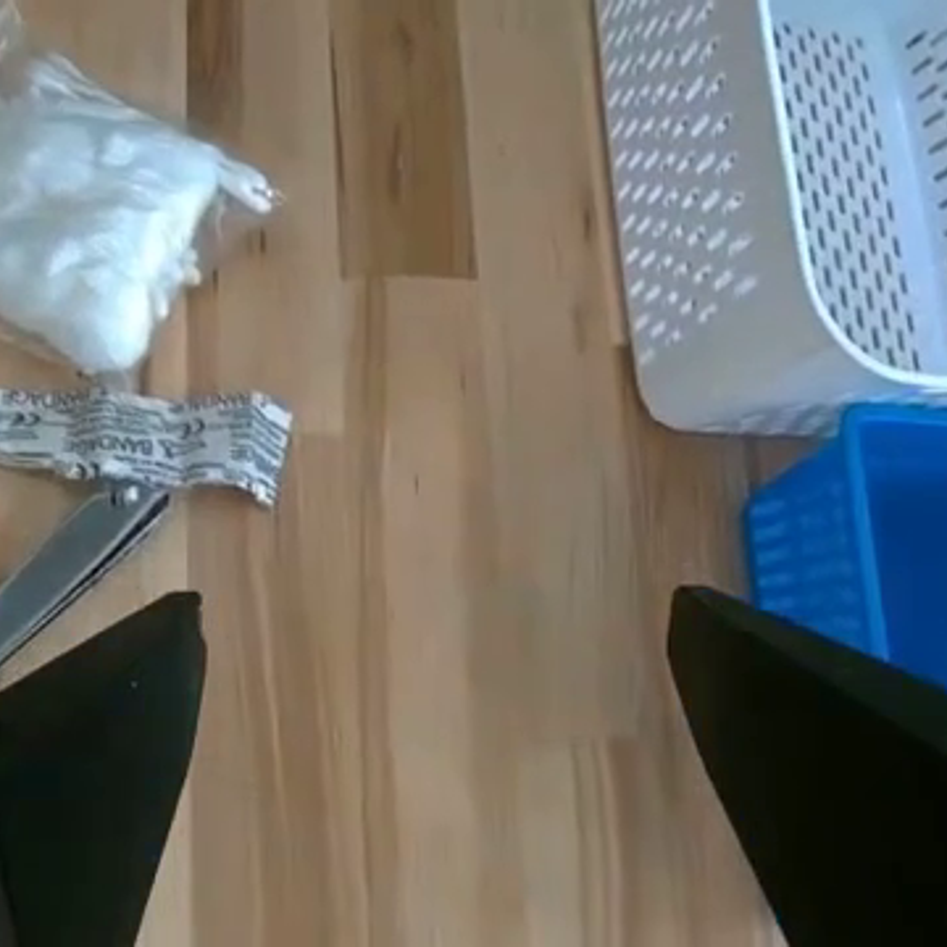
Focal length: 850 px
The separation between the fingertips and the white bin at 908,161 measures 31.6 cm.
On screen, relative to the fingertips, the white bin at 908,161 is higher.
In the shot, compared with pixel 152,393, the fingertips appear lower.
